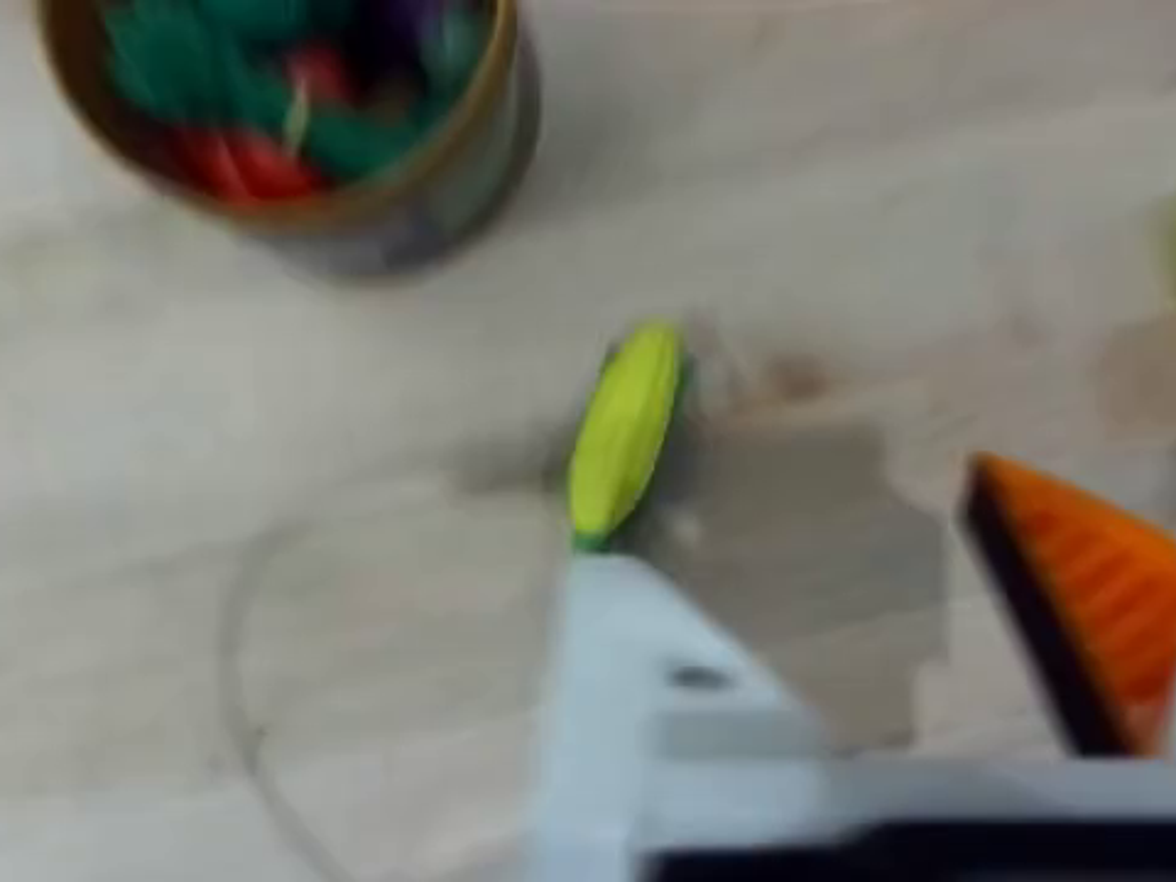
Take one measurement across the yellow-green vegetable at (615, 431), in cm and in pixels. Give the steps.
Physical size ≈ 3.2 cm
Edge pixels: (583, 419), (662, 448)
Apparent size = √((662 − 583)² + (448 − 419)²) = 84 px
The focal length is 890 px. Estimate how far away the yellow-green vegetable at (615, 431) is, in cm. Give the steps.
Depth = focal length × physical size / apparent size = 890 × 3.2 / 84 = 33.9 cm
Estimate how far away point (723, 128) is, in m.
0.365
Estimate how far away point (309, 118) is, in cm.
28.4
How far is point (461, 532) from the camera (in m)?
0.359
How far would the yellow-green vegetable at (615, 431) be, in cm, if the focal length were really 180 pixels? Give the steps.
Depth = focal length × physical size / apparent size = 180 × 3.2 / 84 = 6.9 cm
